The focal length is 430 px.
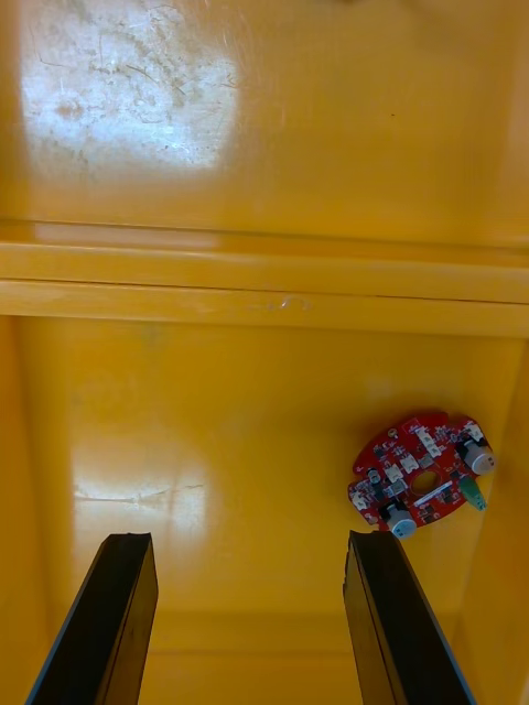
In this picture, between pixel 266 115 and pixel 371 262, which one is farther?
pixel 266 115

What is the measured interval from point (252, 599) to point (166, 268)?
0.256 metres

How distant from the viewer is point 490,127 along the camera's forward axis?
22.3cm

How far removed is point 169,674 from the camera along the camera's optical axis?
324 millimetres

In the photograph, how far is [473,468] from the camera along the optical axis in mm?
253

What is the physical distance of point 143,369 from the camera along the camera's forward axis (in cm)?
25.6

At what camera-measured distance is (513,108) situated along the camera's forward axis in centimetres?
22.1

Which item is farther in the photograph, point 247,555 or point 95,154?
point 247,555

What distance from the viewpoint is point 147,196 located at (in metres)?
0.229

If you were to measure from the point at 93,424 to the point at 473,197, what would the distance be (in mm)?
256

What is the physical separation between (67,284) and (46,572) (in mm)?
230

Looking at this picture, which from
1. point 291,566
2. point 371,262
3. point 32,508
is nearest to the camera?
point 371,262

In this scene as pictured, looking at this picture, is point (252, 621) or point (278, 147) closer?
point (278, 147)

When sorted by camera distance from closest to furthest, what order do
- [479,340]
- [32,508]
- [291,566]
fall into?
[479,340] → [32,508] → [291,566]

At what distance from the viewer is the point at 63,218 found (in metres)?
0.231

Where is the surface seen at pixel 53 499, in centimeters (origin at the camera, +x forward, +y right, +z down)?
(28.1, -13.1, 10.3)

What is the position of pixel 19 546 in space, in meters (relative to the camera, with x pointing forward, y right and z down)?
(0.270, -0.148, 0.130)

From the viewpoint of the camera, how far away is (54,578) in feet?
0.984

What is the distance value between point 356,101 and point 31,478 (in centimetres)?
29.1

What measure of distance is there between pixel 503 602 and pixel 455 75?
0.311 m

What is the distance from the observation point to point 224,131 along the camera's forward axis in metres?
0.221

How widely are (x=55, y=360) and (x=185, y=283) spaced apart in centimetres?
12.1

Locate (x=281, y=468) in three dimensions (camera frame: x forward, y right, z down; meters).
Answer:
(0.278, 0.018, 0.082)
